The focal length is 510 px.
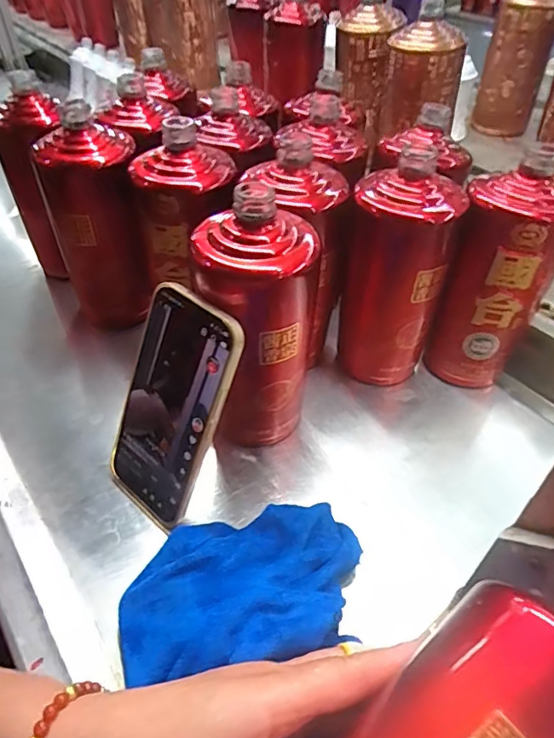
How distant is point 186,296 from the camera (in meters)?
0.319

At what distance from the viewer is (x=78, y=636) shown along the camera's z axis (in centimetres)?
30.7

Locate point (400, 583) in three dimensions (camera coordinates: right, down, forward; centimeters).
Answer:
(8.5, 14.8, 34.8)

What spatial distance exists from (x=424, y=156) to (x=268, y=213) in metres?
0.128

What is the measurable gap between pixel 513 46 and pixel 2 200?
1.017m

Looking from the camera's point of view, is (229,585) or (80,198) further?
(80,198)

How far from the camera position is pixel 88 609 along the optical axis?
1.047 ft

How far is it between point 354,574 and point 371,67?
1.847 ft

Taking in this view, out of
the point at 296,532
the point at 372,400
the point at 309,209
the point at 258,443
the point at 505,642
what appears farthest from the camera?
the point at 372,400

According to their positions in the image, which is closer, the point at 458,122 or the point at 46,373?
the point at 46,373

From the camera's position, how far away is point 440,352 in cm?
45.1

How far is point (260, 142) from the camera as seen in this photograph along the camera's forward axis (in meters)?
0.447

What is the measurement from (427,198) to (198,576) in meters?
0.296

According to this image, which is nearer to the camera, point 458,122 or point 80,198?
point 80,198

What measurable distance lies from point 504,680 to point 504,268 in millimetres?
274

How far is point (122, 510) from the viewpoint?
37.0cm

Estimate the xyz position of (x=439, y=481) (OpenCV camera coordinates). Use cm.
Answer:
(12.6, 8.8, 39.3)

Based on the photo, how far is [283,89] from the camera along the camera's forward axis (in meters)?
0.664

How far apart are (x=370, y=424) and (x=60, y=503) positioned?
25.3 cm

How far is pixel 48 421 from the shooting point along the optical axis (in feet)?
1.396

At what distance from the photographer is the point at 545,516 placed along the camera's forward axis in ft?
0.801

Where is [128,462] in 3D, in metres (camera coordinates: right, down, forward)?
(-0.110, 0.069, 0.373)

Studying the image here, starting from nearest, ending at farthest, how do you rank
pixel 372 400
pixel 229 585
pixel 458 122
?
pixel 229 585 < pixel 372 400 < pixel 458 122
